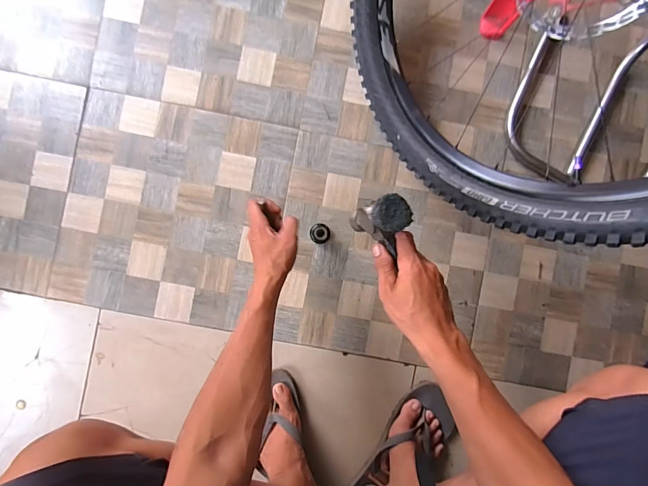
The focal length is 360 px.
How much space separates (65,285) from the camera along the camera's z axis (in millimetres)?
673

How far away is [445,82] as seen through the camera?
68.7 cm

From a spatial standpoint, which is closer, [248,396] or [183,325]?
[248,396]

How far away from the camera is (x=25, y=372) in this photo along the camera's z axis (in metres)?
0.672

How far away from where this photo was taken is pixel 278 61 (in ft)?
2.214

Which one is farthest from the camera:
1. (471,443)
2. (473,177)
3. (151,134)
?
(151,134)

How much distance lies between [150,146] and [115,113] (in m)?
0.092

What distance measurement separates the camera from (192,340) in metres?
0.680

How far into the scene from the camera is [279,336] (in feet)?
2.244

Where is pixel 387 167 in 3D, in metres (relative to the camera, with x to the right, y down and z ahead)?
(0.122, -0.146, 0.688)

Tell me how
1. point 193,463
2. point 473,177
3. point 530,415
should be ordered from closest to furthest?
point 193,463
point 530,415
point 473,177

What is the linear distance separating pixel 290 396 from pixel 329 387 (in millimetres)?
74

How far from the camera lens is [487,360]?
70.4 centimetres

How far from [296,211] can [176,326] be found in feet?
1.018

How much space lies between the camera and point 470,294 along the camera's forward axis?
2.305 ft

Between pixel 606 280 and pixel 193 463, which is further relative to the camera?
pixel 606 280

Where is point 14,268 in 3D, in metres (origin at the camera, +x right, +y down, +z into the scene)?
(-0.575, 0.047, 0.667)

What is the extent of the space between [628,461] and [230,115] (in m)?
0.732

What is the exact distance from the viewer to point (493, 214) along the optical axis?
20.69 inches

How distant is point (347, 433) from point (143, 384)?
39.2cm

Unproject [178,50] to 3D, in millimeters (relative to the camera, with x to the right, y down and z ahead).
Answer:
(-274, -365, 667)

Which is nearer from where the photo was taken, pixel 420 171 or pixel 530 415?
pixel 530 415

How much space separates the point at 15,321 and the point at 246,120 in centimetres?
57.5
